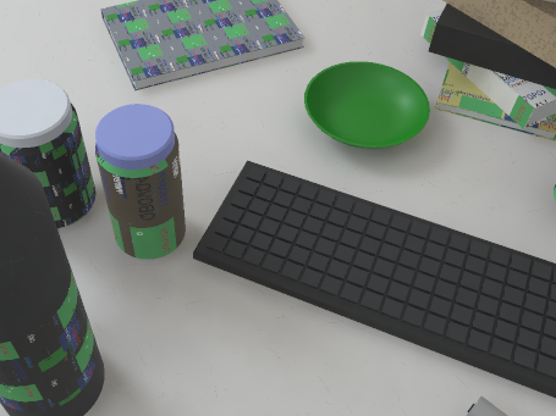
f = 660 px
In this image, is the book located at (199, 31) over 50 cm away from the camera? Yes.
Under 50 cm from the camera, the box located at (544, 22)? No.
what is distance of the point at (77, 53) to the camera
[cm] Reply in plain English. The depth is 81.0 cm.
Give me the depth of the point at (258, 23). [cm] Reply in plain English. The camera is 84.0 cm from the point at (258, 23).
Seen from the camera, which is farther off, the point at (358, 84) or the point at (550, 383)? Reply in plain English. Looks like the point at (358, 84).
What's the z-distance of the point at (139, 112) from the camera? [cm] Reply in plain English. The point at (139, 112) sits about 54.7 cm away.
